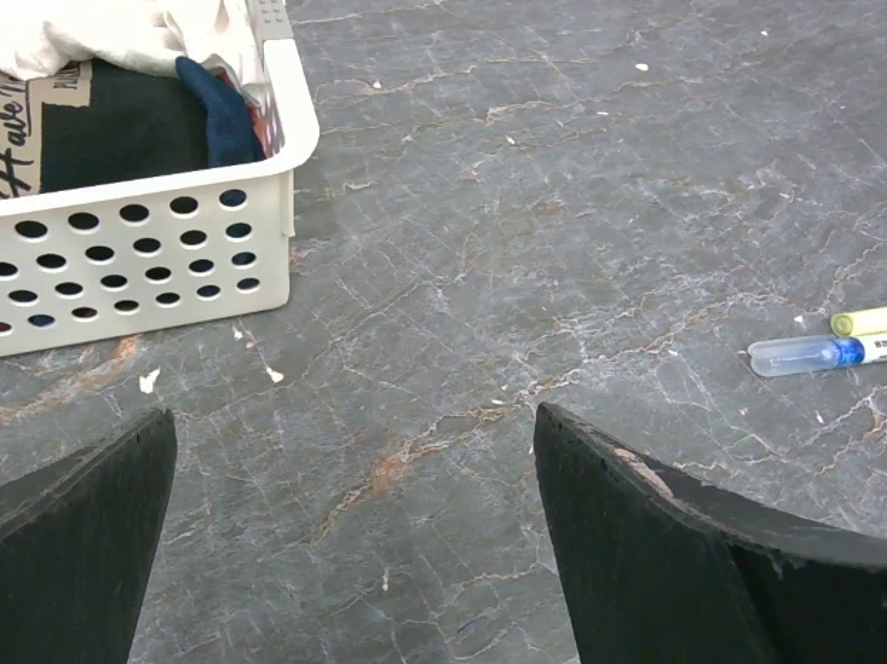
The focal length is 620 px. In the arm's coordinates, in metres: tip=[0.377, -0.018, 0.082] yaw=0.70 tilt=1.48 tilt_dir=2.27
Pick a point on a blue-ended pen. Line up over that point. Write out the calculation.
Blue-ended pen: pixel (799, 355)
Where the gripper would land: (351, 518)
Error right in the picture ~ 0.180 m
Error up in the picture ~ 0.064 m
Picture right, in the arm's axes = (cos(yaw), sin(yaw)) = (cos(0.70), sin(0.70)) = (0.765, 0.644)
Picture up, in the arm's axes = (-sin(yaw), cos(yaw)) = (-0.644, 0.765)
Move = error right * picture right + error up * picture up = 0.180 * (0.765, 0.644) + 0.064 * (-0.644, 0.765) = (0.096, 0.165) m
New position = tip + move = (0.377, -0.018) + (0.096, 0.165) = (0.473, 0.147) m
Length of the move = sqrt(0.096**2 + 0.165**2) = 0.191 m
Lined up already (within 0.02 m)? 0.191 >= 0.02, so no
